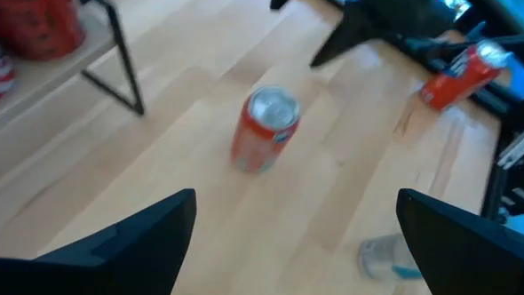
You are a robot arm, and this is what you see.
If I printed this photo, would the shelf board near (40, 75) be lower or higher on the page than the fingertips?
higher
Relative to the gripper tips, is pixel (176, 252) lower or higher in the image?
lower
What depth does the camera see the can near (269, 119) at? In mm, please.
about 297 mm
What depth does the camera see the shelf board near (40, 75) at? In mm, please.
about 230 mm
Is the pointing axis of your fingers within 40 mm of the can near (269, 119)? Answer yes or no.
yes
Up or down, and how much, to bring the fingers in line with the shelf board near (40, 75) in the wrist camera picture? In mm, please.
up 34 mm
